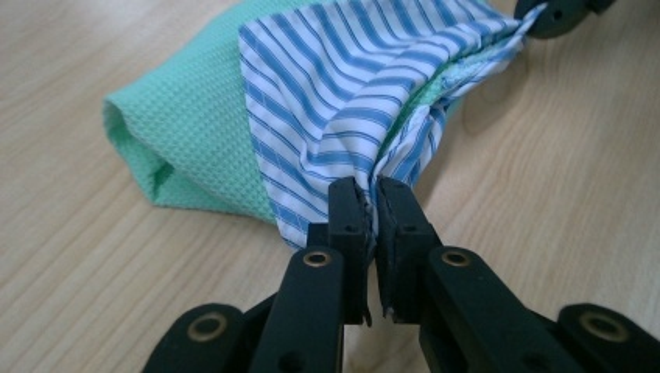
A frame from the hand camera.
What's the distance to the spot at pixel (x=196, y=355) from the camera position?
51 millimeters.
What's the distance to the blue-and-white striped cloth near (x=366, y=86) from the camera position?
134 millimeters.
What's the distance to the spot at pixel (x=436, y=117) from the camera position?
119 millimeters.
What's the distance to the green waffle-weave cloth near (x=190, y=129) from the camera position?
120 millimeters.
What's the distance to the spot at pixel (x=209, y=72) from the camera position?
133 millimeters.
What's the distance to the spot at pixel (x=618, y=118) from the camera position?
133 millimeters.
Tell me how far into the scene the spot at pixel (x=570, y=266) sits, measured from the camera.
109 millimeters.
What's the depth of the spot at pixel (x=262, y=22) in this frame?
132 millimeters.
